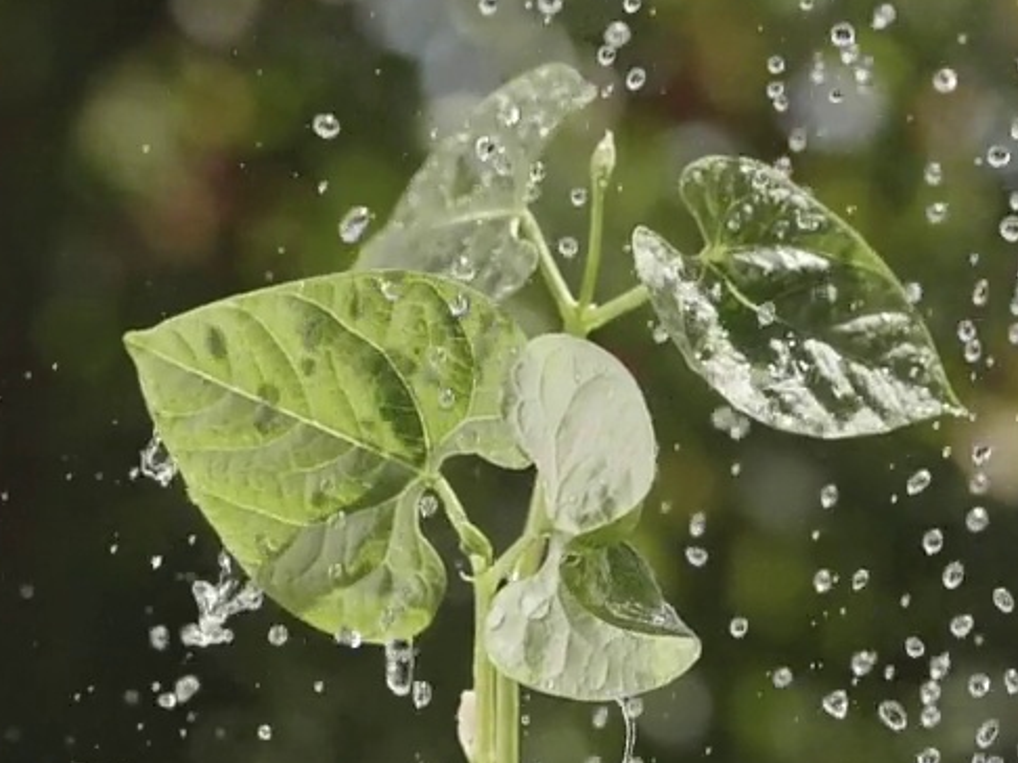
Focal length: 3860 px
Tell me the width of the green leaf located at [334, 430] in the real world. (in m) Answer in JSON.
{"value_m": 0.059}

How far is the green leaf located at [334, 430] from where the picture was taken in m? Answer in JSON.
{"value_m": 0.643}

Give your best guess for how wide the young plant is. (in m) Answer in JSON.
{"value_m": 0.113}

